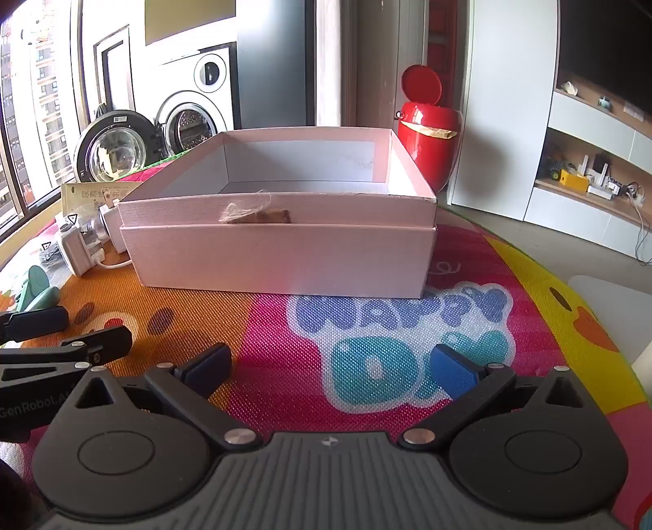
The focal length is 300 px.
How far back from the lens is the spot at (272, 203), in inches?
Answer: 6.2 in
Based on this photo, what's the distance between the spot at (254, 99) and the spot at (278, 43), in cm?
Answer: 26.6 cm
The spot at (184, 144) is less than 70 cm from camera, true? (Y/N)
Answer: N
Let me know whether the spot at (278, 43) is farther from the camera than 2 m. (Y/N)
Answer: N
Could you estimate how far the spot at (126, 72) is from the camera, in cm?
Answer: 118.4 cm
